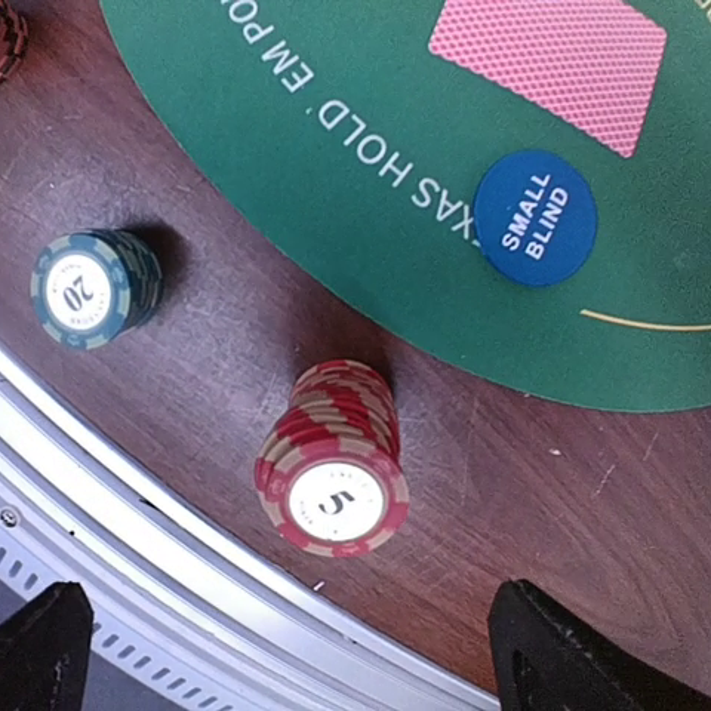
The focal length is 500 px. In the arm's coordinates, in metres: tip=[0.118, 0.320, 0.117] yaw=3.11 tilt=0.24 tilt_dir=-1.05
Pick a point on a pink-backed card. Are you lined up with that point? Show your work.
Pink-backed card: pixel (582, 59)
Where the gripper would land: (310, 514)
Offset right in the picture: about 0.101 m
Offset up in the picture: about 0.148 m
Picture right, in the arm's axes = (cos(yaw), sin(yaw)) = (cos(3.11), sin(3.11)) = (-1.000, 0.032)
Picture up, in the arm's axes = (-sin(yaw), cos(yaw)) = (-0.032, -1.000)
Move = offset right * picture right + offset up * picture up = 0.101 * (-1.000, 0.032) + 0.148 * (-0.032, -1.000) = (-0.106, -0.145) m
New position = tip + move = (0.118, 0.320) + (-0.106, -0.145) = (0.012, 0.175) m
Length of the move = sqrt((-0.106)^2 + (-0.145)^2) = 0.180 m
Lined up (within 0.02 m)? 0.180 >= 0.02, so no
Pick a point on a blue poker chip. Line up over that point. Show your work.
Blue poker chip: pixel (533, 206)
Where the gripper would land: (310, 514)
Offset right in the picture: about 0.076 m
Offset up in the picture: about 0.088 m
Picture right, in the arm's axes = (cos(yaw), sin(yaw)) = (cos(3.11), sin(3.11)) = (-1.000, 0.032)
Picture up, in the arm's axes = (-sin(yaw), cos(yaw)) = (-0.032, -1.000)
Move = offset right * picture right + offset up * picture up = 0.076 * (-1.000, 0.032) + 0.088 * (-0.032, -1.000) = (-0.079, -0.086) m
New position = tip + move = (0.118, 0.320) + (-0.079, -0.086) = (0.039, 0.234) m
Length of the move = sqrt((-0.079)^2 + (-0.086)^2) = 0.117 m
Lined up before the move (within 0.02 m)? 0.117 >= 0.02, so no
